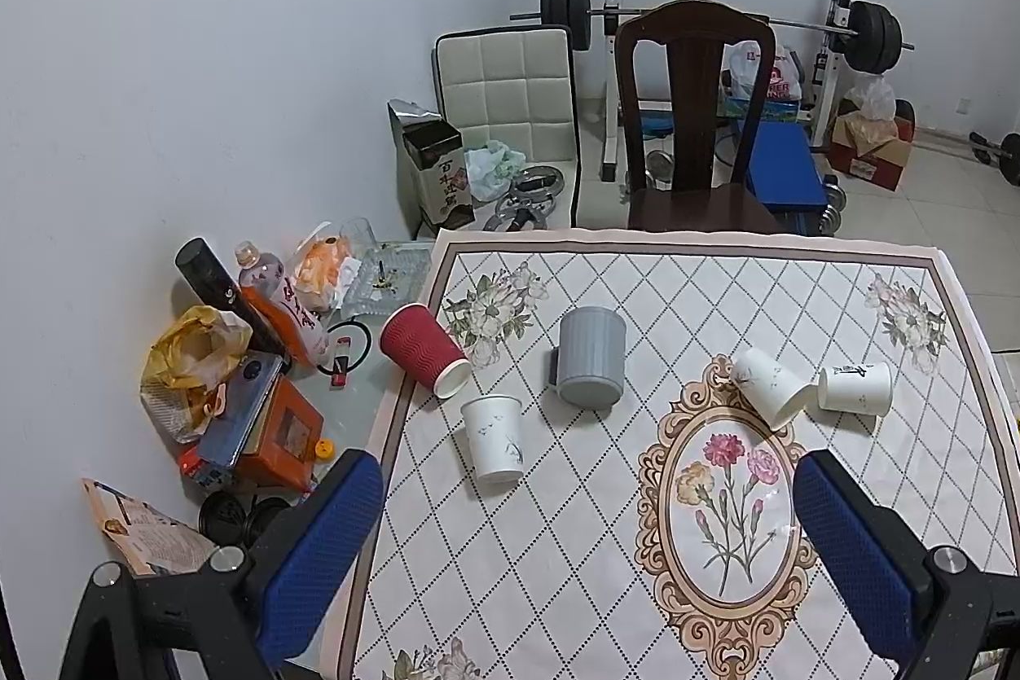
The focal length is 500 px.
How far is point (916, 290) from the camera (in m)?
0.705
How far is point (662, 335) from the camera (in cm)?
68.2
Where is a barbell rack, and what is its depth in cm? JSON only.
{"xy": [850, 24], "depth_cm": 167.0}
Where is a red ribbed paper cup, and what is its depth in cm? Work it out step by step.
Pixel: (423, 347)
Opposite edges: (390, 317), (465, 382)
Span in the image = sqrt((465 - 390)**2 + (382 - 317)**2) = 99 px
Actual span ~ 12.8 cm
Depth = focal length * actual span / span in the image = 500 * 12.8 / 99 = 64.6 cm
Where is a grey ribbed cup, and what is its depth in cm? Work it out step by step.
Pixel: (591, 355)
Opposite edges: (583, 412), (593, 305)
Span in the image = sqrt((593 - 583)**2 + (412 - 305)**2) = 107 px
Actual span ~ 13.1 cm
Depth = focal length * actual span / span in the image = 500 * 13.1 / 107 = 61.2 cm
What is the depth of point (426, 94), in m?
1.298
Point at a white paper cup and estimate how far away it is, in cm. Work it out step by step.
Pixel: (492, 436)
Opposite edges: (490, 395), (493, 483)
Span in the image = sqrt((493 - 490)**2 + (483 - 395)**2) = 88 px
Actual span ~ 10.0 cm
Depth = focal length * actual span / span in the image = 500 * 10.0 / 88 = 56.8 cm
